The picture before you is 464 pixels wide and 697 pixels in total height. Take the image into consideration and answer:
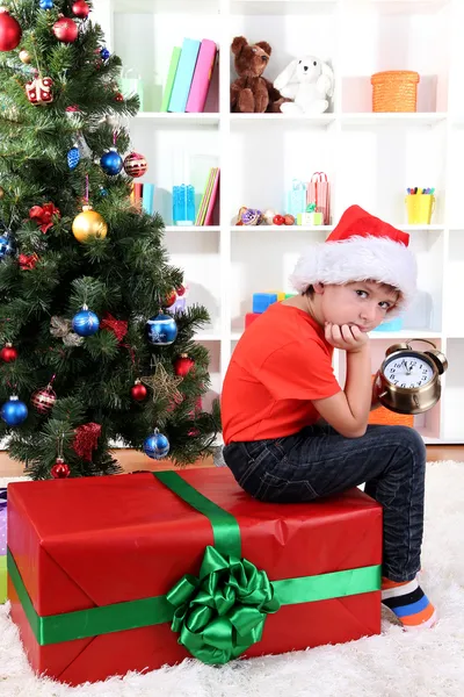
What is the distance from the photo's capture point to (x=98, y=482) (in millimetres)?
1695

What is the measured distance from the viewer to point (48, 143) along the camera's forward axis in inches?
80.1

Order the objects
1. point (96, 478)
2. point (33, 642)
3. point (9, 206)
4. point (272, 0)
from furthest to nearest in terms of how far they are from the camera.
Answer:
point (272, 0) → point (9, 206) → point (96, 478) → point (33, 642)

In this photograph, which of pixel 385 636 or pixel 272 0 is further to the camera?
pixel 272 0

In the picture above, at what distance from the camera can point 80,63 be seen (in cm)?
212

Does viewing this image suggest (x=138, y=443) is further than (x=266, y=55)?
No

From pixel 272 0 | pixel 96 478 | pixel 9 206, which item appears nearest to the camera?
pixel 96 478

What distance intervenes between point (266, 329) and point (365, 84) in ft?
7.33

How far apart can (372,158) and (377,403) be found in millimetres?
2018

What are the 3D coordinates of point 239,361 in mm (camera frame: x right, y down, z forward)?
(16, 28, 1709)

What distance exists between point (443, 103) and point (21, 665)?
9.28 ft

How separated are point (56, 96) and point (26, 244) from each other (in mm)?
379

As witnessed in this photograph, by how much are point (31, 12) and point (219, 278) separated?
166 centimetres

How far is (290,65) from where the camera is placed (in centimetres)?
335

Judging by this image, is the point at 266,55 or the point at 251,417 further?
the point at 266,55

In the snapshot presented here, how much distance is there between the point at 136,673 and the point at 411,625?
1.89 feet

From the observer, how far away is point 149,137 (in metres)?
3.48

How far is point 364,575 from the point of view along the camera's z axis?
1.60 meters

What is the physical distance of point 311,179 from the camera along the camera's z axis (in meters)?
3.48

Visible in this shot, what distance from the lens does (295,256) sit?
3.60 m

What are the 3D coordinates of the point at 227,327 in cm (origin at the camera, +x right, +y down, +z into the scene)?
(-2, -9, 330)

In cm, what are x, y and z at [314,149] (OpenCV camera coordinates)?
(36, -87, 355)

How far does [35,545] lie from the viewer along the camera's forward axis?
138cm
